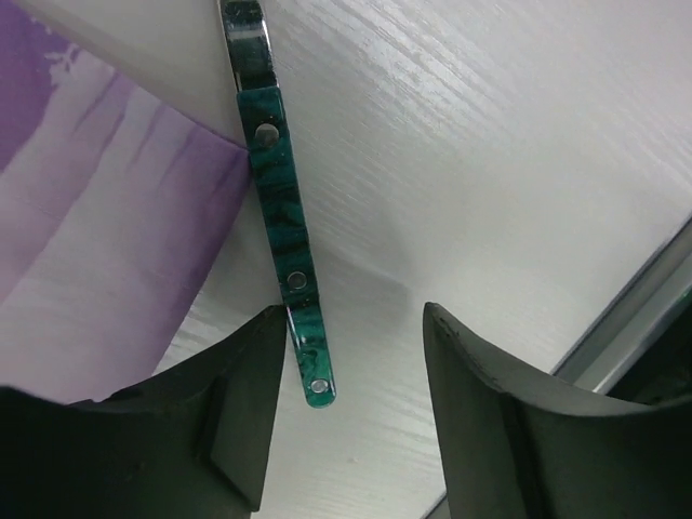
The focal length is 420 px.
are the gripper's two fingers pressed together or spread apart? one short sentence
the two fingers are spread apart.
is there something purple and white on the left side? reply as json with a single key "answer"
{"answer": "yes"}
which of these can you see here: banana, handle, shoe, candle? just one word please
handle
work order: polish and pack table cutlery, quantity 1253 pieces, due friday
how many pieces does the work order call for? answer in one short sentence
the work order calls for 1253 pieces.
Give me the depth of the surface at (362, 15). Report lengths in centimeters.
approximately 11.5 cm
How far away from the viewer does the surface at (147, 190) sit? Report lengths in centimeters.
approximately 11.9 cm
